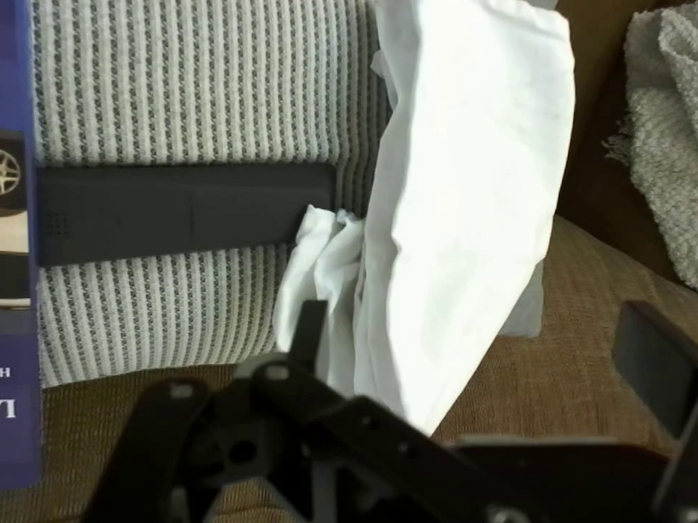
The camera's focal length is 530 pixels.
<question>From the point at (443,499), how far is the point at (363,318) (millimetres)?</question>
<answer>212 millimeters</answer>
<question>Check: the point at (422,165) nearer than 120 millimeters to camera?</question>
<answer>no</answer>
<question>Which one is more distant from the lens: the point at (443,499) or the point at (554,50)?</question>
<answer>the point at (554,50)</answer>
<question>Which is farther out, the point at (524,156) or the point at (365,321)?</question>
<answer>the point at (524,156)</answer>
